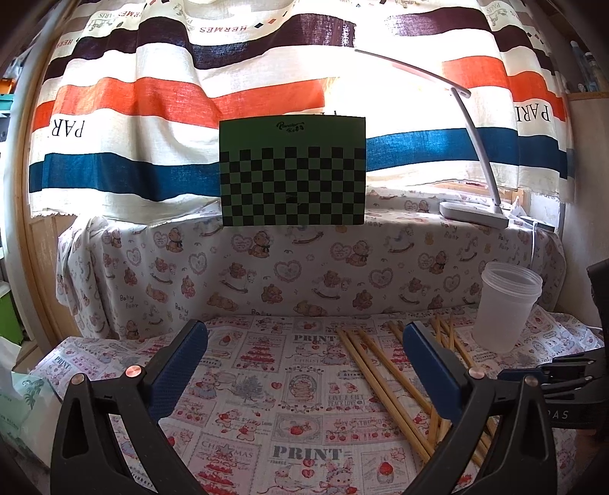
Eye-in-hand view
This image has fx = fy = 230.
Q1. Need depth of the spot at (472, 219) from the camera. Measure in inches. Reply in plain English.
A1. Its depth is about 12.1 inches.

Q2. Need depth of the spot at (276, 157) from the camera. Measure in inches. Reply in plain English.
A2. Its depth is about 9.8 inches.

Q3. Need depth of the spot at (249, 221) from the camera. Measure in inches. Reply in plain English.
A3. Its depth is about 10.9 inches.

Q4. Need depth of the spot at (375, 264) from the camera. Measure in inches. Reply in plain English.
A4. Its depth is about 12.4 inches.

Q5. Need depth of the spot at (257, 64) from the camera. Measure in inches. Reply in plain English.
A5. Its depth is about 10.1 inches.

Q6. Need depth of the spot at (213, 376) from the camera. Measure in inches. Reply in plain English.
A6. Its depth is about 8.5 inches.

Q7. what is distance between the spot at (472, 219) and the spot at (249, 221)
Measure in inches. Reply in plain English.
A7. About 13.6 inches apart.

Q8. I'd like to know the distance between the spot at (249, 423) and the spot at (257, 64). Measure in inches. Reply in plain English.
A8. Best guess: 17.4 inches.

